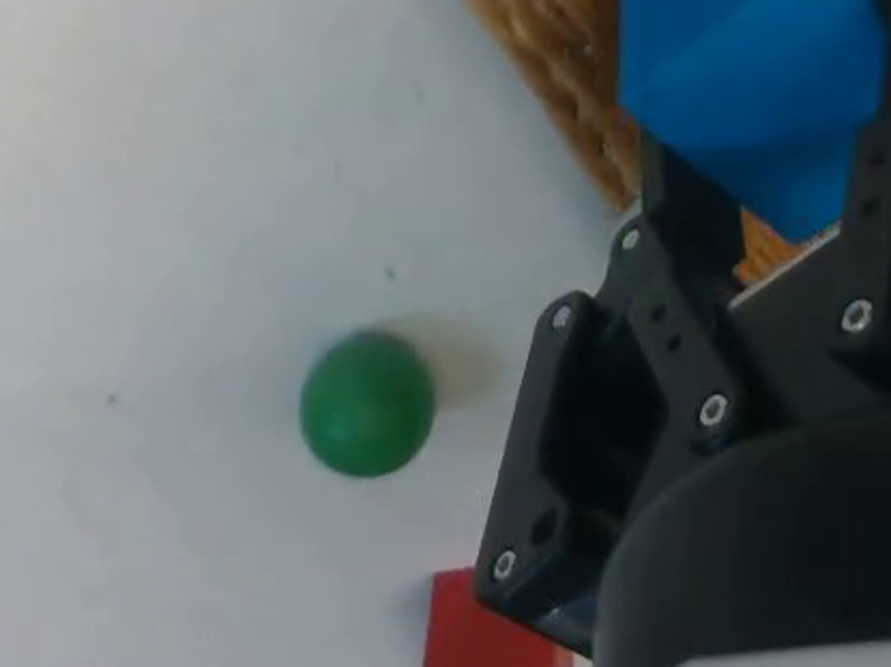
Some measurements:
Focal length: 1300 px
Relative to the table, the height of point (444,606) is 1.5 cm.
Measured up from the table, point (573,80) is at 6.3 cm.
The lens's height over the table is 31.7 cm.
